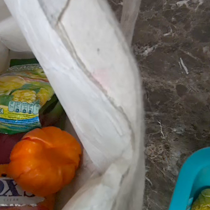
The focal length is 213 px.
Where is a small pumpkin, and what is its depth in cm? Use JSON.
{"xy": [44, 159], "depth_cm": 19.8}
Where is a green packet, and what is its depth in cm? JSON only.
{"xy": [18, 98], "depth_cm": 22.7}
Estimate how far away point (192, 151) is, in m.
0.291
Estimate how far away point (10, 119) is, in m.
0.224
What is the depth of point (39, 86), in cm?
23.7
